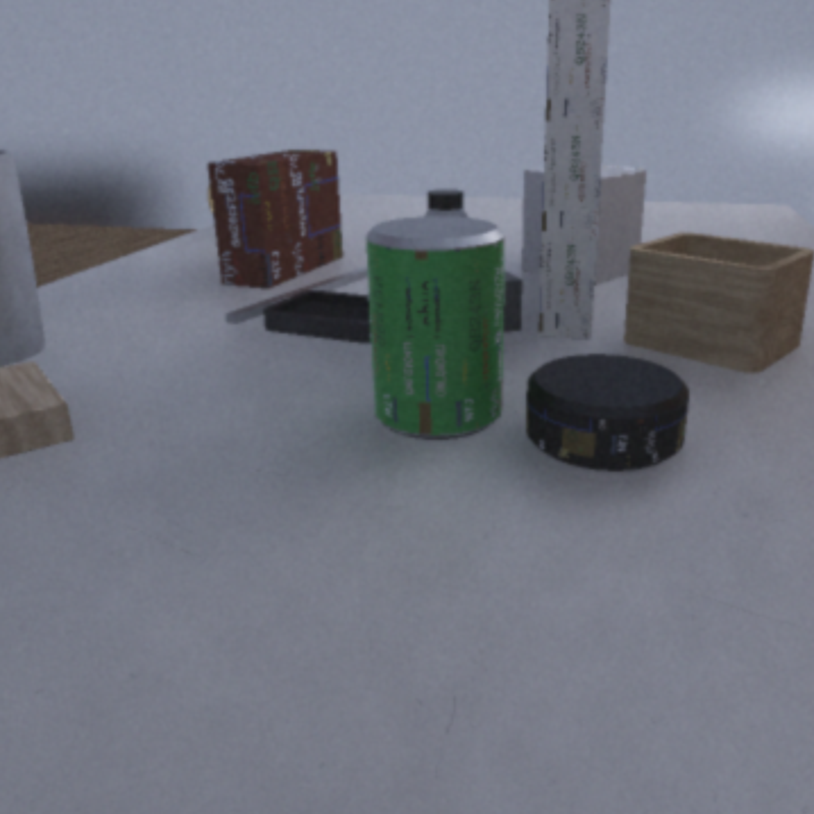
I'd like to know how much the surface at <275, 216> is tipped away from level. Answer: Around 90 deg
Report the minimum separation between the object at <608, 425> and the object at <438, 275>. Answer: Around 17 mm
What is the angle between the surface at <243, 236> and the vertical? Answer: Around 0 deg
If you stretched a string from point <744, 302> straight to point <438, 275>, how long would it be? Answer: Around 227 mm
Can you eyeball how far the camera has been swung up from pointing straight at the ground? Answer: Around 67 deg
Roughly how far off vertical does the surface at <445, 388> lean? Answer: Around 0 deg
